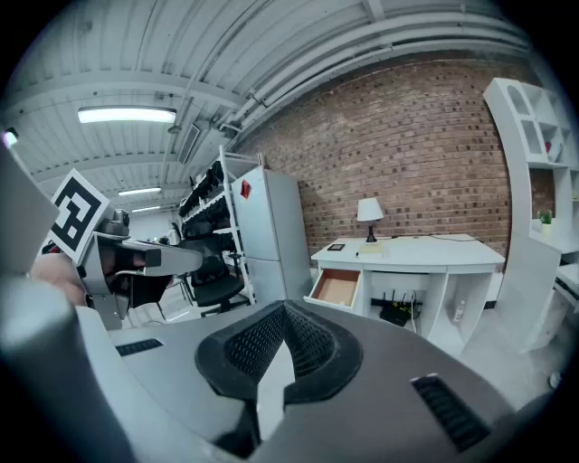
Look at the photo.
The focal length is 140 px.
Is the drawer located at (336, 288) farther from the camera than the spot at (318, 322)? yes
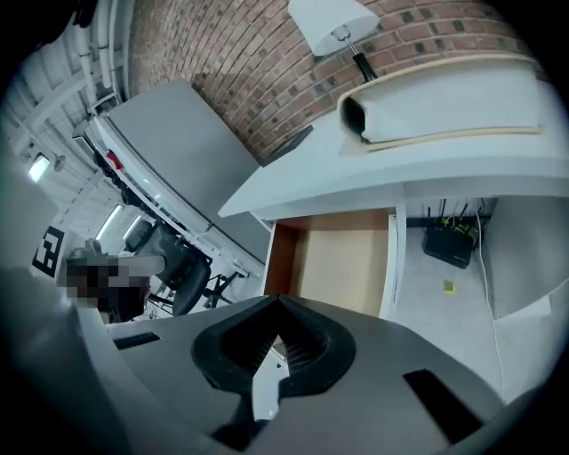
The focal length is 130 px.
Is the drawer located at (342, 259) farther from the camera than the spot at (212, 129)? no
